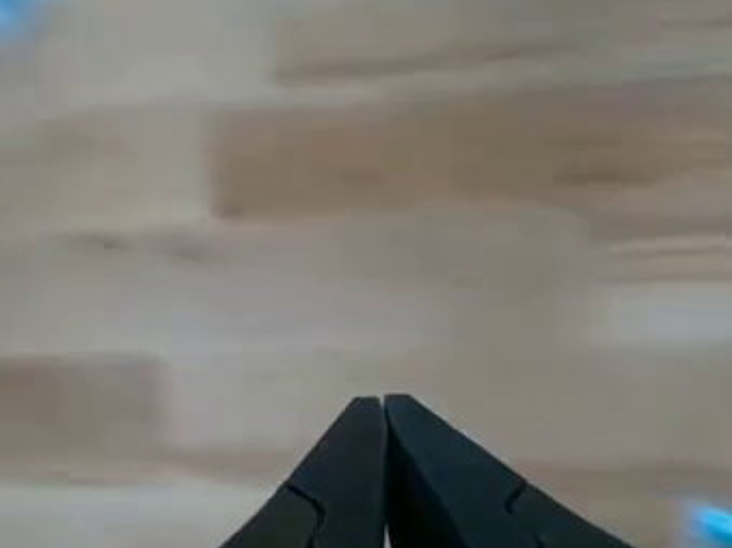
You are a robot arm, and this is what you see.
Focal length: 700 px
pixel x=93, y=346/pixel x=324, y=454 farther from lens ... pixel x=93, y=346
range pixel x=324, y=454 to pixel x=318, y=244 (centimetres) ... 15.1
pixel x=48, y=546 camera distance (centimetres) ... 23.7
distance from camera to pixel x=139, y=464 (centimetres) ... 23.3
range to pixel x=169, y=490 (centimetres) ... 23.0
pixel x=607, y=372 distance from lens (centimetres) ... 20.7
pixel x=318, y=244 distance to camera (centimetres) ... 22.9
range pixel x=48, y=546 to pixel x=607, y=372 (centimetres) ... 19.7
